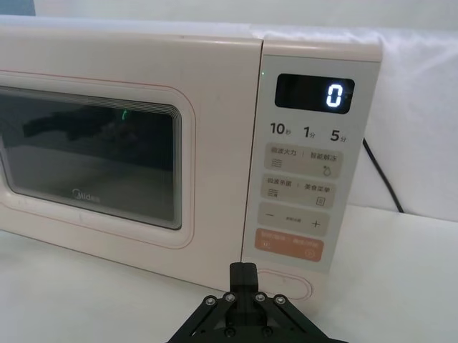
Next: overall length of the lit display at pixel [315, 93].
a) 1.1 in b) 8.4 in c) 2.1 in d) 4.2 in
c
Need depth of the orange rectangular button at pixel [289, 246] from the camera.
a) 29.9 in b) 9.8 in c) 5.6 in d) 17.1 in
b
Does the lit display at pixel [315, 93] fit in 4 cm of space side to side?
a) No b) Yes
b
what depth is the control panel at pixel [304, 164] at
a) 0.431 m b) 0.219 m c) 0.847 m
b
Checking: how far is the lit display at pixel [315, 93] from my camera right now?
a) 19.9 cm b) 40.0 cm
a
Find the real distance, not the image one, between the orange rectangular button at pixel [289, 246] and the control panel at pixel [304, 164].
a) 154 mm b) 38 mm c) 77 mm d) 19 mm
c
